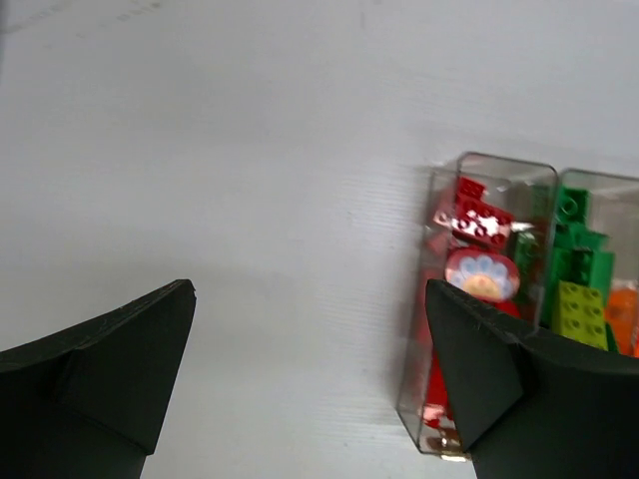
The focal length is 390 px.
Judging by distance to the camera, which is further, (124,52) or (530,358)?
(124,52)

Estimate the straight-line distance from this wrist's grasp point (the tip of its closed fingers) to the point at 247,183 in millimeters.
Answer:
209

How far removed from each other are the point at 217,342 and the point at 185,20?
0.911ft

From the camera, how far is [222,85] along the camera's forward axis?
1.095 ft

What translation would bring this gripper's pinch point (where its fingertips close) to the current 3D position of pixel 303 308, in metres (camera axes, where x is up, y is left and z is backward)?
(-0.040, 0.011, -0.194)

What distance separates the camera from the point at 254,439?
1.126 feet

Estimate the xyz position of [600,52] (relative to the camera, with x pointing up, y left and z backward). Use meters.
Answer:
(0.179, -0.258, -0.358)

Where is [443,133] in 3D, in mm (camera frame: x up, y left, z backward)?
(100, -109, -349)

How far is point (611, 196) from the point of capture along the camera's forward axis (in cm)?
35.7

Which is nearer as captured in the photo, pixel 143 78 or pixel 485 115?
pixel 143 78

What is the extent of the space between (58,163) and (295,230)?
20.7cm

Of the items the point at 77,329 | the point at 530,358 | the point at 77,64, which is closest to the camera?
the point at 530,358

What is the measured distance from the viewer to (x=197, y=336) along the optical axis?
33.7cm

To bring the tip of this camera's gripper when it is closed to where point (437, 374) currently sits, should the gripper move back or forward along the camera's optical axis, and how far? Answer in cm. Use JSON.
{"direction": "forward", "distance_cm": 15.8}

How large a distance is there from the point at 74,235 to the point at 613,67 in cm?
50.6

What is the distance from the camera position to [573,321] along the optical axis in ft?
0.980

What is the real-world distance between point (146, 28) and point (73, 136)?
4.33 inches

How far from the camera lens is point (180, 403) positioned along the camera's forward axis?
13.29 inches

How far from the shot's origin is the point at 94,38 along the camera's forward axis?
325mm

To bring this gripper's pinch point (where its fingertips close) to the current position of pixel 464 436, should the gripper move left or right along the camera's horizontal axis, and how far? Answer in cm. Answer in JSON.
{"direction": "right", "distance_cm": 4.7}

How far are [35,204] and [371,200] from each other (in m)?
0.286

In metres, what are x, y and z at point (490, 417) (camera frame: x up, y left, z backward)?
(-0.042, -0.041, -0.093)

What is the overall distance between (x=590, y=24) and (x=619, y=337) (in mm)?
287

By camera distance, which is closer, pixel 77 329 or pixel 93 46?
pixel 77 329

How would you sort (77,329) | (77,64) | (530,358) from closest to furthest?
1. (530,358)
2. (77,329)
3. (77,64)

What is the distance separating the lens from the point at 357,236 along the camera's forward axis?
13.62 inches

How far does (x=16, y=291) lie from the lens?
0.325 m
